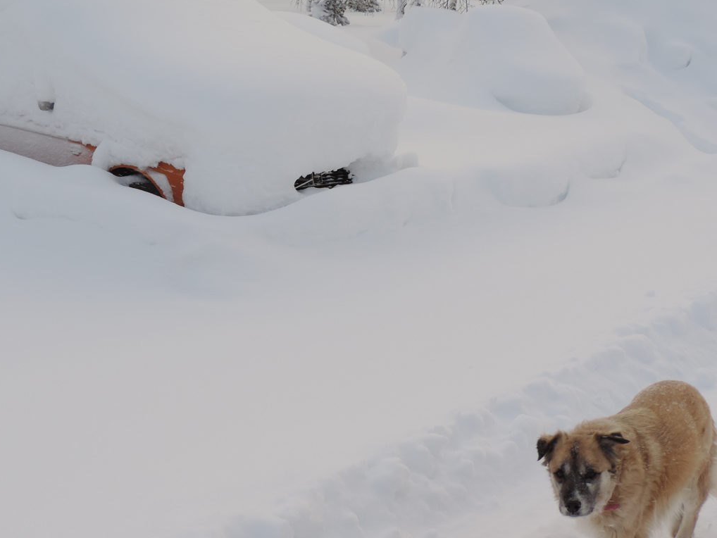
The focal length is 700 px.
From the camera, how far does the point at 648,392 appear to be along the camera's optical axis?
2876mm

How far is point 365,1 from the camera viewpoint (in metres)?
22.8

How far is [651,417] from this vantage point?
2665 mm

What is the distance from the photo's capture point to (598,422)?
2.55 m

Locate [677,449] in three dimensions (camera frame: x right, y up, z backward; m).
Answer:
(1.12, -0.63, -2.64)

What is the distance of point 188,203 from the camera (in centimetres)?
473

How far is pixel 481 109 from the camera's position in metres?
9.04

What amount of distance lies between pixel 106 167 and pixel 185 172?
24.4 inches

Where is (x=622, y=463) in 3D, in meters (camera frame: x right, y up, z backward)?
(0.87, -0.64, -2.45)

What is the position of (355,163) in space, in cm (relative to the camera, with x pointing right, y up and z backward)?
(-3, 87, -568)

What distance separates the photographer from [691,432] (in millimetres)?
2720

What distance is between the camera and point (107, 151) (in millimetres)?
4757

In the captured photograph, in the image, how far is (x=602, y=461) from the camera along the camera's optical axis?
94.3 inches
